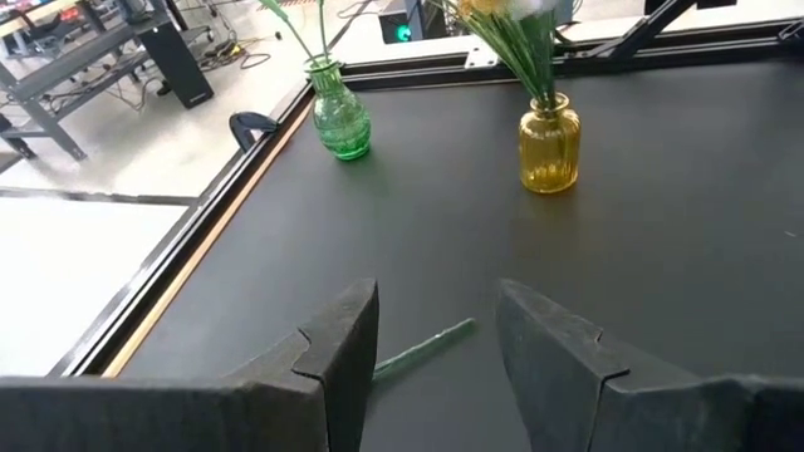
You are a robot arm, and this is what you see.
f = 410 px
Please tell me the depth of the yellow vase at (548, 126) as seen from the camera.
About 40.5 cm from the camera.

Jaw opening for the yellow vase at (548, 126)?
Best guess: 6.0 cm.

